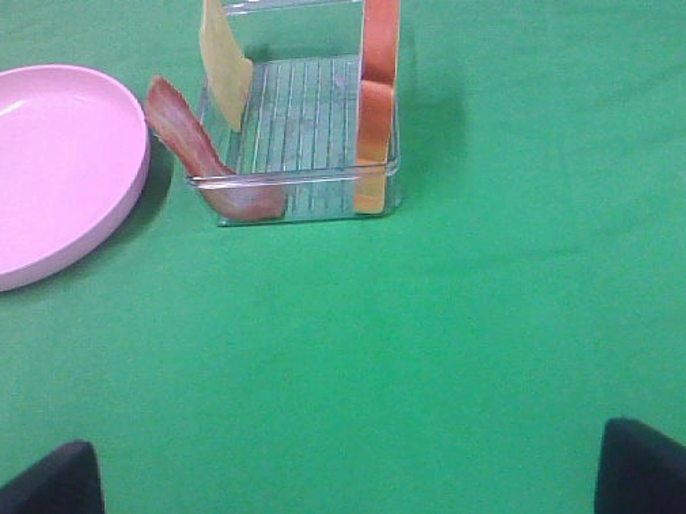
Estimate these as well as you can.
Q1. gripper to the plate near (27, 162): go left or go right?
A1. left

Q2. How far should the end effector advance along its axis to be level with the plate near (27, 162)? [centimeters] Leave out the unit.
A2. 39.2

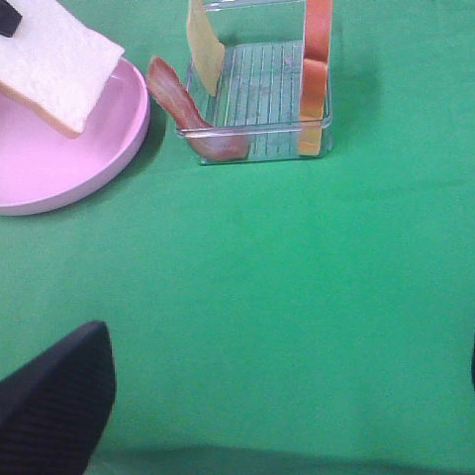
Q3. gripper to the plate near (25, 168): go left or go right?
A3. left

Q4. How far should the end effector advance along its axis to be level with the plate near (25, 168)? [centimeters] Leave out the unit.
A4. 34.7

